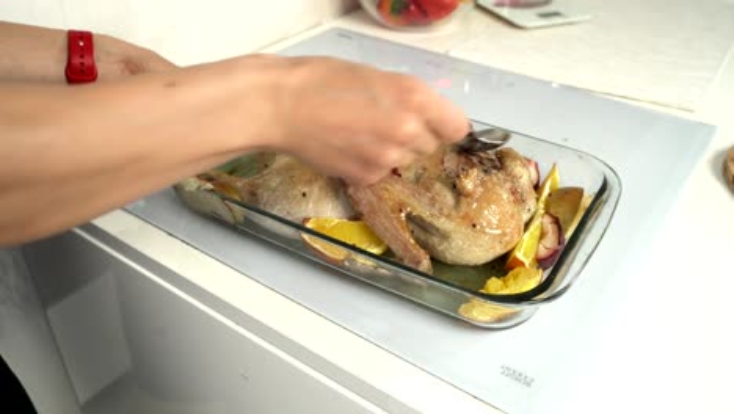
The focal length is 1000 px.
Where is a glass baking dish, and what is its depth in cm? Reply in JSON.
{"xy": [444, 276], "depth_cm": 82.4}
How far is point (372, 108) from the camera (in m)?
0.696
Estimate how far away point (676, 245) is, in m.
0.927
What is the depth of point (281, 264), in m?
0.873
